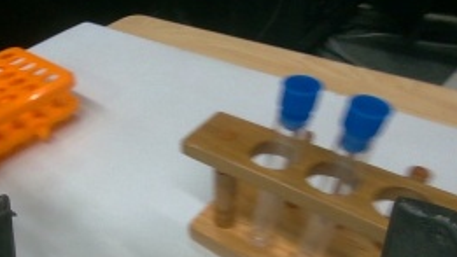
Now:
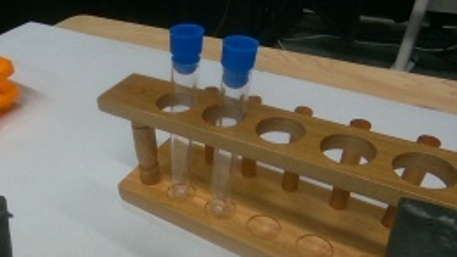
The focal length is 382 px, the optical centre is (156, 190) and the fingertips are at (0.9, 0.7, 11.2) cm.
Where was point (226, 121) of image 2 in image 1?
[333, 184]
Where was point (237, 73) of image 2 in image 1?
[359, 139]
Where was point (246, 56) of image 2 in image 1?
[373, 122]
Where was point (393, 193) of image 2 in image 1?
out of view
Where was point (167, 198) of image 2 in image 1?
[243, 246]
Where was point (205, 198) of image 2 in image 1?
[287, 250]
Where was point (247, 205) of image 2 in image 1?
out of view
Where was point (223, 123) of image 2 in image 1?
[332, 188]
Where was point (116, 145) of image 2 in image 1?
[186, 176]
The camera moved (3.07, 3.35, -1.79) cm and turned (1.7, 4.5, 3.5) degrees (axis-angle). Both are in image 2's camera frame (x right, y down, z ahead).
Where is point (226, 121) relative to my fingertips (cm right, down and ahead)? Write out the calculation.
Match in image 1: (333, 184)
Lens distortion: small
With the camera's turn undone = (333, 184) rotated by (-1.7, -4.5, -3.5) degrees = (297, 186)
Disparity in x = 297 − 226 = 71 px
Pixels from centre = 297 − 156 = 141 px
Depth = (focal length × move right − pixels from centre × move ahead) / disparity = (382 × 3.07 − 141 × (-1.79)) / 71 = (1172.74 − (-252.39)) / 71 = 1425.13 / 71 = 20.1 cm
Right of the camera = (x − centre x) × depth / focal length = (226 − 156) × 20.1 / 382 = 3.7 cm
Down from the camera = (y − centre y) × depth / focal length = (121 − 190) × 20.1 / 382 = -3.6 cm
From the fingertips = (right, down, depth) − fingertips = (3.7, -3.6, 20.1) − (0.9, 0.7, 11.2) = (2.8, -4.3, 8.9) cm
Would the fingertips close on that exact spot? no
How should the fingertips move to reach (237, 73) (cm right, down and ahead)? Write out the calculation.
Match in image 1: (359, 139)
Lens distortion: small
With the camera's turn undone = (359, 139) rotated by (-1.7, -4.5, -3.5) degrees = (318, 141)
Disparity in x = 318 − 237 = 81 px
Pixels from centre = 318 − 156 = 162 px
Depth = (focal length × move right − pixels from centre × move ahead) / disparity = (382 × 3.07 − 162 × (-1.79)) / 81 = (1172.74 − (-289.98)) / 81 = 1462.72 / 81 = 18.1 cm
Right of the camera = (x − centre x) × depth / focal length = (237 − 156) × 18.1 / 382 = 3.8 cm
Down from the camera = (y − centre y) × depth / focal length = (73 − 190) × 18.1 / 382 = -5.5 cm
From the fingertips = (right, down, depth) − fingertips = (3.8, -5.5, 18.1) − (0.9, 0.7, 11.2) = (2.9, -6.2, 6.9) cm
Would the fingertips close on that exact spot? no
